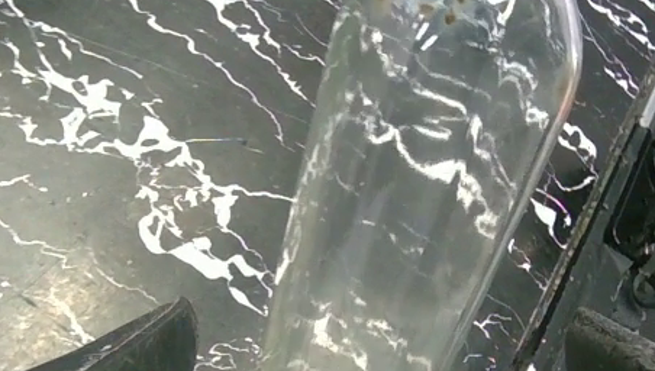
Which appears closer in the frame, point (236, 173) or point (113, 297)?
point (113, 297)

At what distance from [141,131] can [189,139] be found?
0.02 m

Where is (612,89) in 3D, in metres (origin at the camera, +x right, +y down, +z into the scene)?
(0.235, -0.080, 0.505)

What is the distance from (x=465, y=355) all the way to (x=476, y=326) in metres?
0.02

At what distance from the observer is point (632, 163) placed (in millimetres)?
476

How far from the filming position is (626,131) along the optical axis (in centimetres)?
49.2

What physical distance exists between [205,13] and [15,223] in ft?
0.53

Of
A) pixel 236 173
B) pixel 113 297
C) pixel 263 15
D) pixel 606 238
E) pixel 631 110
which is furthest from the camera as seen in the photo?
pixel 631 110

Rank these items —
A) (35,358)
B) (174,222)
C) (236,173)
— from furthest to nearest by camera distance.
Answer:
(236,173), (174,222), (35,358)

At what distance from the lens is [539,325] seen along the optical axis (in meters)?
0.39

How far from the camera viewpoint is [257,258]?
1.093 ft

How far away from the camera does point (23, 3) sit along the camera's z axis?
1.123ft

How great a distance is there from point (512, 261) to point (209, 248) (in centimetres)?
19.4

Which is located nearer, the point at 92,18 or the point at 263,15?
the point at 92,18

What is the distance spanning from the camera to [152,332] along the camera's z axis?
0.13m

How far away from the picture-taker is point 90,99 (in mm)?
334

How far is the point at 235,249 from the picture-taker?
330mm

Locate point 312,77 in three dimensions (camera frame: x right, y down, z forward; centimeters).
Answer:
(-0.8, -6.5, 39.3)

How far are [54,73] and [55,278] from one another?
10.7 cm

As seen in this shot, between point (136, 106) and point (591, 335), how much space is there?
27.6cm

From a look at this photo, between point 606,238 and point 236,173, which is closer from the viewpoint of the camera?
point 236,173

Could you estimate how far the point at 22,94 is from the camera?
0.32 meters

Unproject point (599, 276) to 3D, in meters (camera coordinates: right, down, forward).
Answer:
(0.191, 0.063, 0.421)
